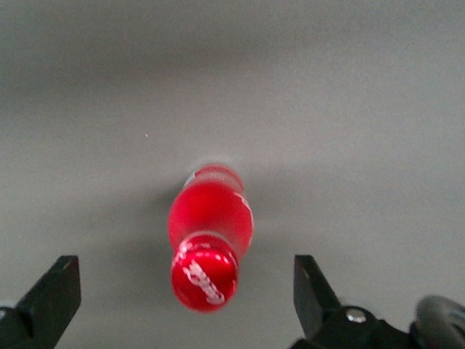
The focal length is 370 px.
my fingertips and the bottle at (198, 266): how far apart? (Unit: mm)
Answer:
20 mm from the fingertips.
